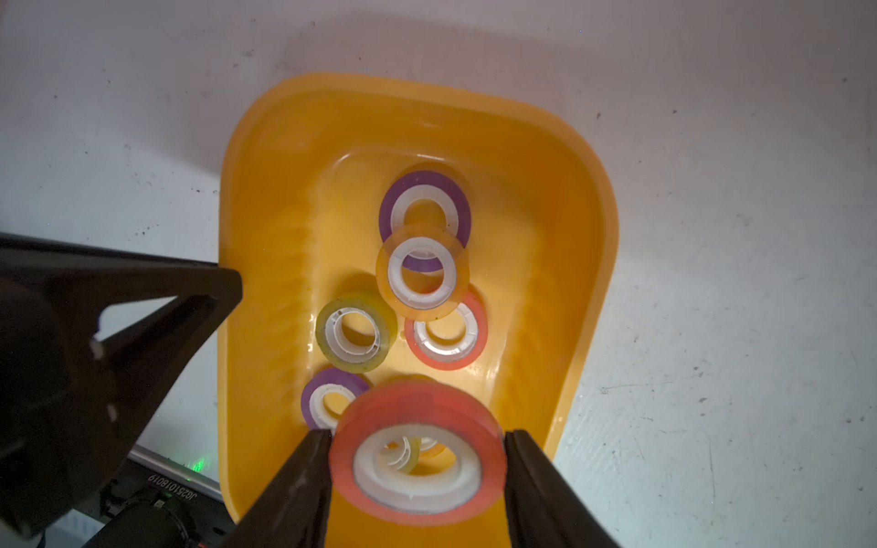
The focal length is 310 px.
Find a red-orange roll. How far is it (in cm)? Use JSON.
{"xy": [418, 403], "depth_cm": 8.3}
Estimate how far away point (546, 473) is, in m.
0.073
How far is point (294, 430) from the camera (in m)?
0.224
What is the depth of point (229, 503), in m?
0.169
